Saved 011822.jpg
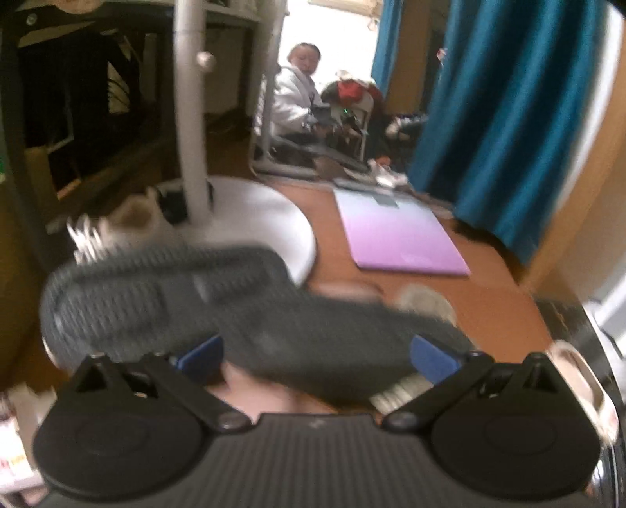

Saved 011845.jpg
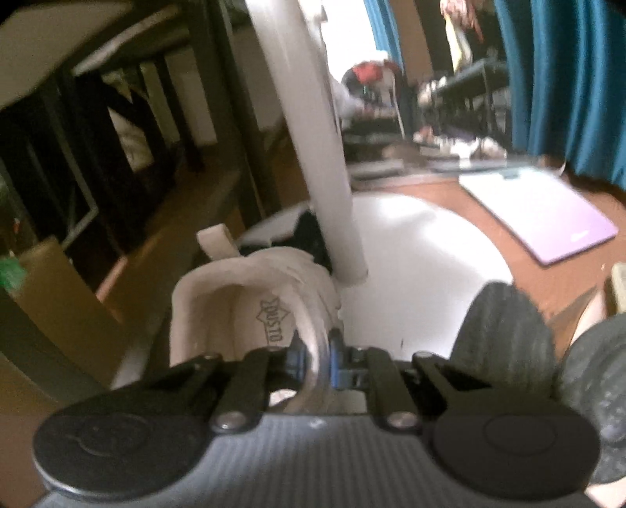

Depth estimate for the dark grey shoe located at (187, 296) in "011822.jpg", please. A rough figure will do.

About 26cm.

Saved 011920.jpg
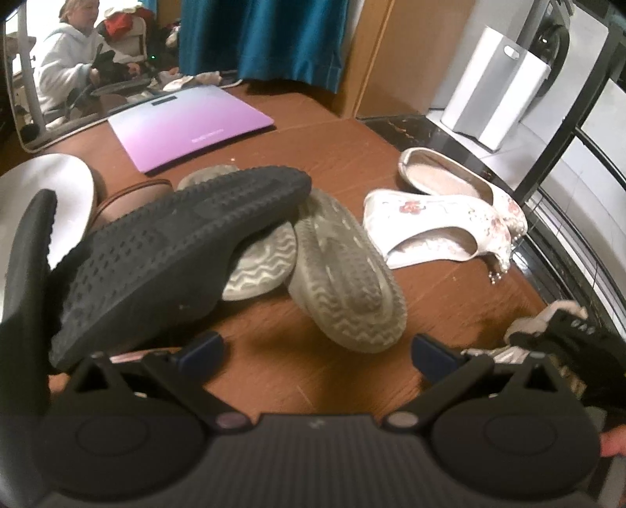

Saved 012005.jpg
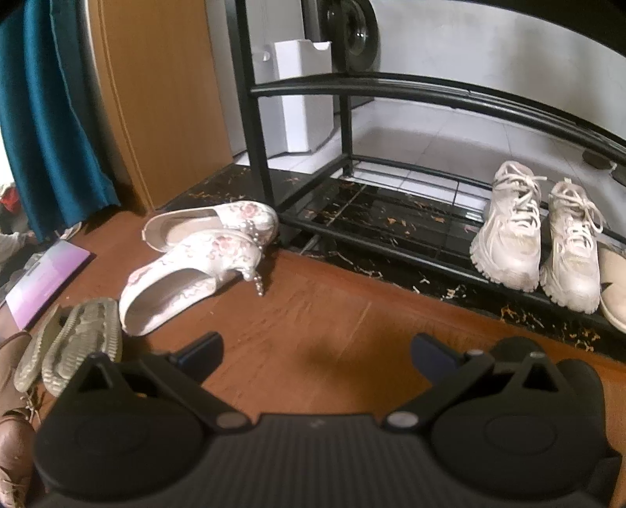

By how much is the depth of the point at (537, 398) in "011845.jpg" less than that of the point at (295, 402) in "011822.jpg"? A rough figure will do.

17cm.

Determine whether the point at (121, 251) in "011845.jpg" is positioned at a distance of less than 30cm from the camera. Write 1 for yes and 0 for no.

0

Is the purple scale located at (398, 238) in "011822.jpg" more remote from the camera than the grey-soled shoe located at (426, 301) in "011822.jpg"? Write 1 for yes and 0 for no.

1

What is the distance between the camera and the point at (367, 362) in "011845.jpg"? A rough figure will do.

About 10cm.

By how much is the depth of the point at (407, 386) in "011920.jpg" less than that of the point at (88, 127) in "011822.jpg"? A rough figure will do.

29cm.

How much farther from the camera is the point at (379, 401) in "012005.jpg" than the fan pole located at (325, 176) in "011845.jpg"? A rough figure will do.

4cm.

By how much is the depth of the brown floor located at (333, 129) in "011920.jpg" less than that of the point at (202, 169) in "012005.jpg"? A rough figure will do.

19cm.

